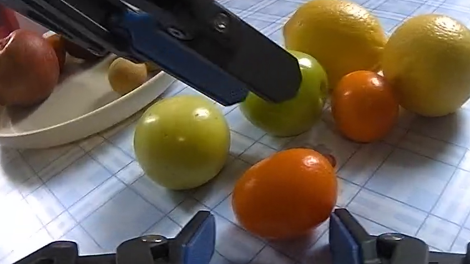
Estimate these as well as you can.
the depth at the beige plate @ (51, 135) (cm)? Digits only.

23.2

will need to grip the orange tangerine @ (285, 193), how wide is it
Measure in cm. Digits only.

4.3

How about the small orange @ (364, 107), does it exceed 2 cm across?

Yes.

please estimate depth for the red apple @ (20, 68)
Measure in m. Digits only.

0.274

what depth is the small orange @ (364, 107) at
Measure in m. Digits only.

0.200

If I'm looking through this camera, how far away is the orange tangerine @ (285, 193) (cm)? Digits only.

15.4

